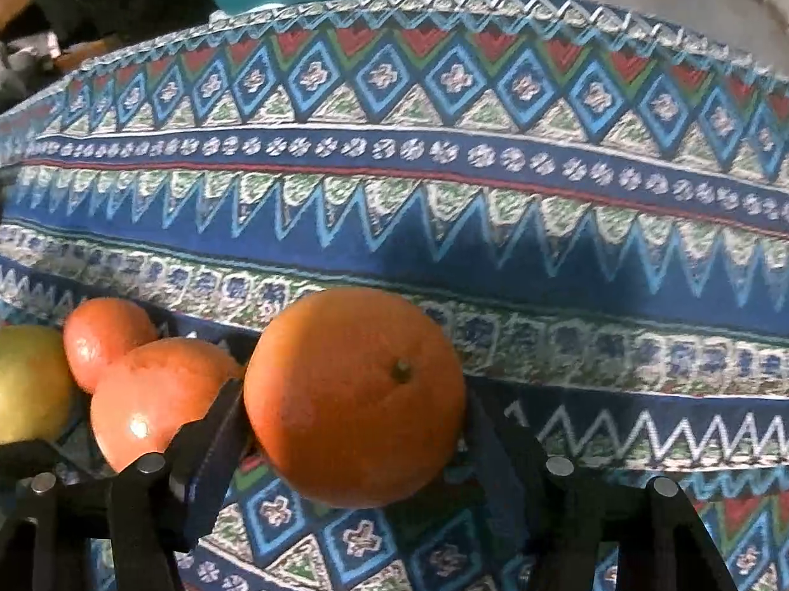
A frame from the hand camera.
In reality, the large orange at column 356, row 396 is 6 cm wide.
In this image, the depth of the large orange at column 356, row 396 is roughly 9 cm.
